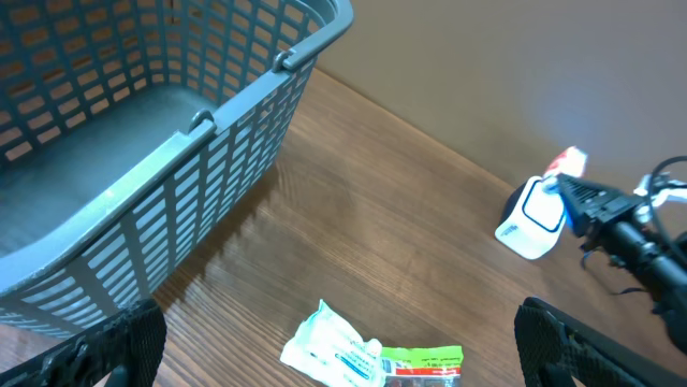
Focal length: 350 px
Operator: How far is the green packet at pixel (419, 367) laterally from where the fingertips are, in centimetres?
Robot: Right: 9.3 cm.
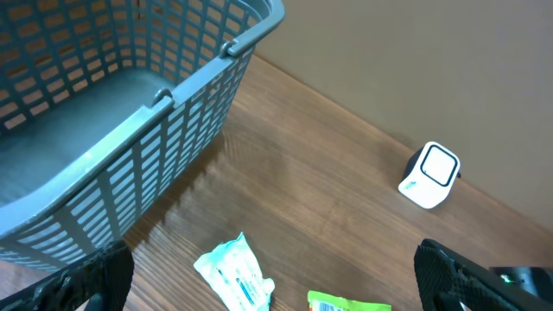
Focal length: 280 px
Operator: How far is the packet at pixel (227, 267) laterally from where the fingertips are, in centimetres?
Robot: Left: 7.1 cm.
